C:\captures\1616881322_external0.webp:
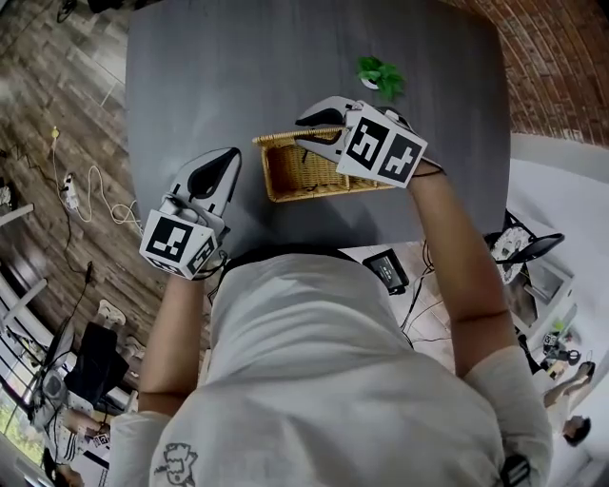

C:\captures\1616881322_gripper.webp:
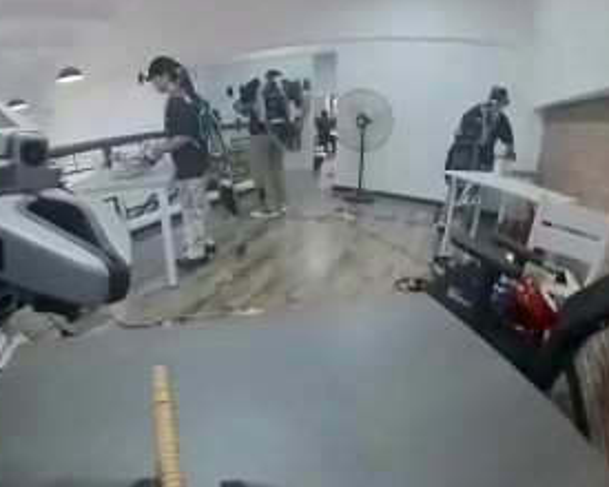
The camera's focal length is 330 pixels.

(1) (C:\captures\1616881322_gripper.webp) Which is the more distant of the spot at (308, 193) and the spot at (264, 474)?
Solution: The spot at (308, 193)
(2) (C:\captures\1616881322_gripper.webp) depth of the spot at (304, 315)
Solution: 0.59 meters
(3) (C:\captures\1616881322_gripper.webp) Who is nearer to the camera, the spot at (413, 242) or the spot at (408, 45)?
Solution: The spot at (413, 242)
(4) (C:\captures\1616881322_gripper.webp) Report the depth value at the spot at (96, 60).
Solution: 5.19 meters
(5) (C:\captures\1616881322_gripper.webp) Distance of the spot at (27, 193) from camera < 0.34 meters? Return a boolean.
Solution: True
